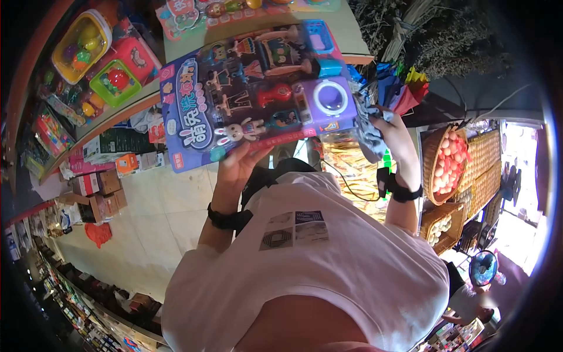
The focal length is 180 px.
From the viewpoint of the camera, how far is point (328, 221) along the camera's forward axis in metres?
0.263

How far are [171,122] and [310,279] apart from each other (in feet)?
1.273

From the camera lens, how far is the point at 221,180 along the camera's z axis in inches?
13.72

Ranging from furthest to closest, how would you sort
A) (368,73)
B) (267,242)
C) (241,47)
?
(368,73) → (241,47) → (267,242)

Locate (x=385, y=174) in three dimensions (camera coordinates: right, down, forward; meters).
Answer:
(0.241, 0.010, 0.340)

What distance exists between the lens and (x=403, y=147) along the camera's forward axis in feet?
0.836

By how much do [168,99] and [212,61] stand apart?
0.426 ft

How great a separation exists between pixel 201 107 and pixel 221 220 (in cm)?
23.2

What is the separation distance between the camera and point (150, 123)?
2.667 ft

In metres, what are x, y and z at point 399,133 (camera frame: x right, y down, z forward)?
(0.220, -0.064, 0.259)

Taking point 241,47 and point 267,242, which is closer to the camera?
point 267,242

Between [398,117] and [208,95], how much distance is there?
1.228ft

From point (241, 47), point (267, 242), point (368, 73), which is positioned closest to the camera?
point (267, 242)

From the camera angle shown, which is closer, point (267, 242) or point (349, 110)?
point (267, 242)

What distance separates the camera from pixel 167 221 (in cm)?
150.9

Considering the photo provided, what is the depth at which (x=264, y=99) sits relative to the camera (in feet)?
1.077

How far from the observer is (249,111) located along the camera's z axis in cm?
34.0

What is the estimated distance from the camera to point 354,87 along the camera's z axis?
339 millimetres

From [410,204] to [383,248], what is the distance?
181mm

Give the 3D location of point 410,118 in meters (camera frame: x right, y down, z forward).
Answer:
(0.934, -0.351, 0.948)

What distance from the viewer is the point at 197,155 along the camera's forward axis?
34.9 centimetres

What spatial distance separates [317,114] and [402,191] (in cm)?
23.4
